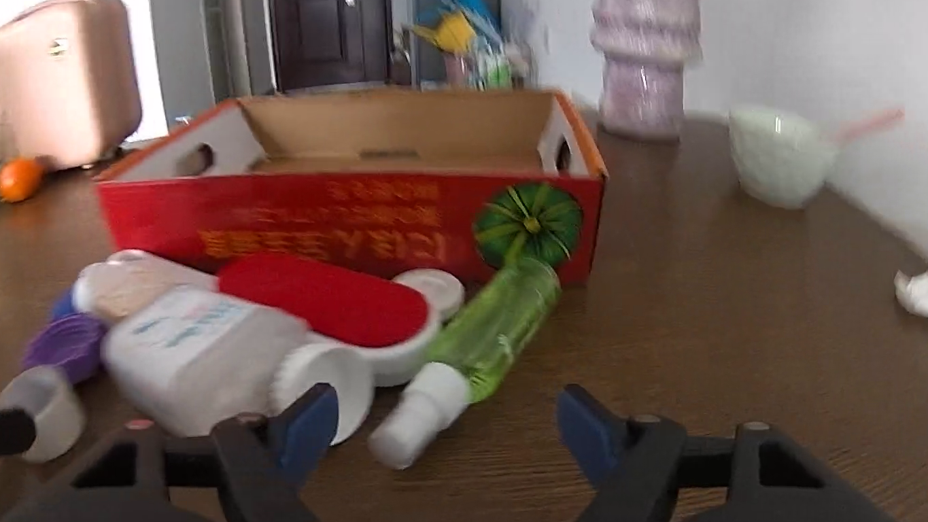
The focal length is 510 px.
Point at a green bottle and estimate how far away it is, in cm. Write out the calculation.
Position in the image: (468, 361)
Edge pixels: (433, 342), (497, 387)
Apparent span = √((497 − 433)² + (387 − 342)²) = 78 px
Real span ≈ 3.2 cm
Distance from the camera = focal length × real span ÷ apparent span = 510 × 3.2 ÷ 78 = 20.9 cm
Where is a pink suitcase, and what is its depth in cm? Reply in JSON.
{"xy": [53, 76], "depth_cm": 45.8}
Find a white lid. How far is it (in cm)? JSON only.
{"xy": [332, 364], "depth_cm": 18.7}
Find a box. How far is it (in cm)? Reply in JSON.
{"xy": [385, 183], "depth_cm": 25.9}
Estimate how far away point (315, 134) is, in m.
0.48
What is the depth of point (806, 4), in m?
0.43
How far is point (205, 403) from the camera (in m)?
0.17
